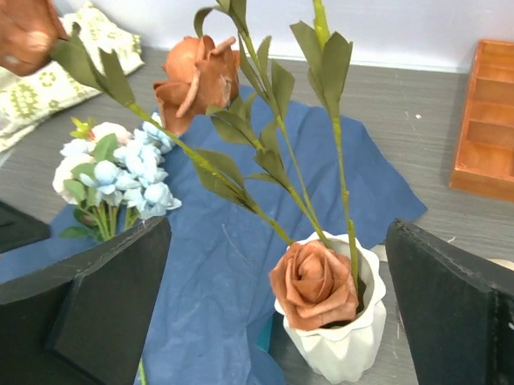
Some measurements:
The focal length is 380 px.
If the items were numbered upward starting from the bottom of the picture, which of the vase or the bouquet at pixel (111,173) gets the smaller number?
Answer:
The vase
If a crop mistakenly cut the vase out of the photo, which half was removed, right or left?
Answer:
Right
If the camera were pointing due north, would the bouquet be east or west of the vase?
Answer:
West
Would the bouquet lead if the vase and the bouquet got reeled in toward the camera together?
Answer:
No
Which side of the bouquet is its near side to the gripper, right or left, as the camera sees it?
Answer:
Right
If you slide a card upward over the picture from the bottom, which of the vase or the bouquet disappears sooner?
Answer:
The vase
